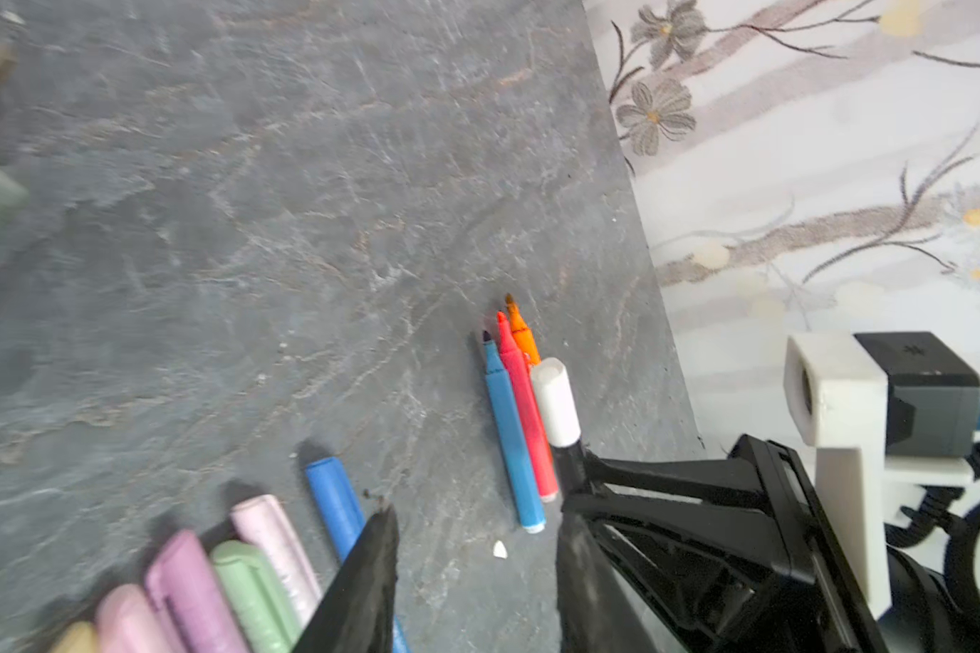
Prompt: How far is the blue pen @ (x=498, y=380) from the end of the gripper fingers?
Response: It measures 8.1 in.

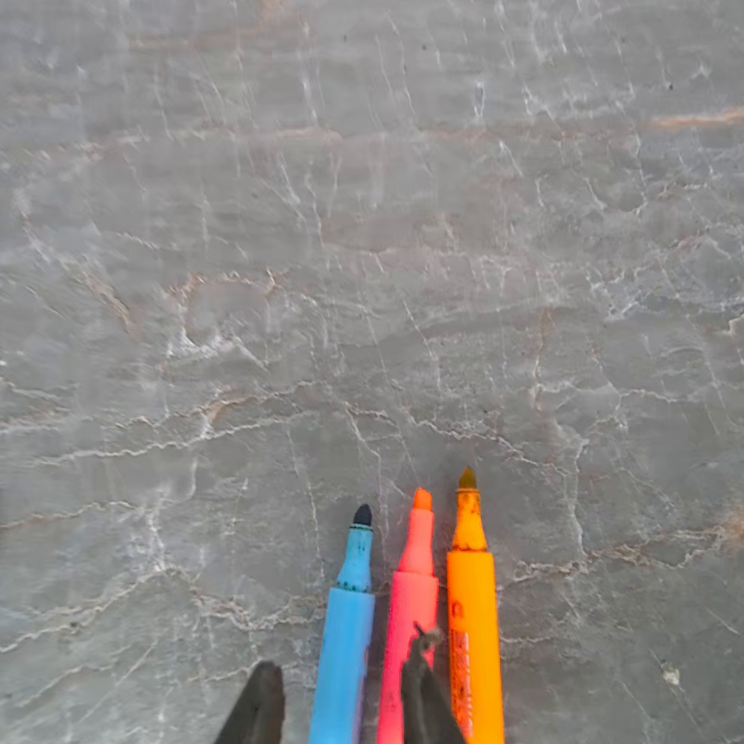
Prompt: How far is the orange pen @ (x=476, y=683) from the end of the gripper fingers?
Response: It measures 3.1 in.

